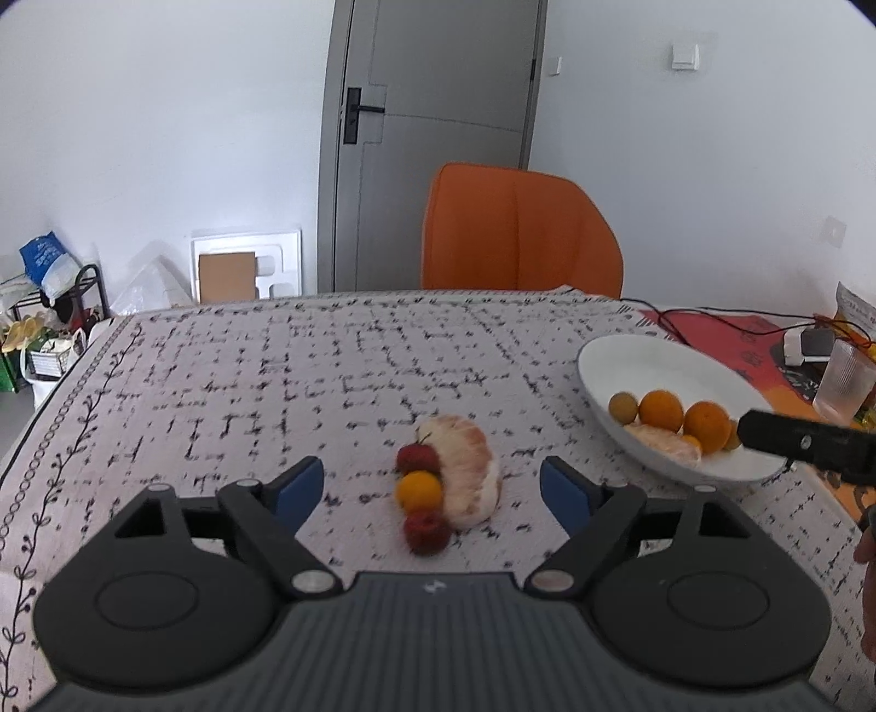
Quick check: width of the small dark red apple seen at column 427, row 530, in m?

0.024

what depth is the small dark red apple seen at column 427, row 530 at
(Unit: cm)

19.3

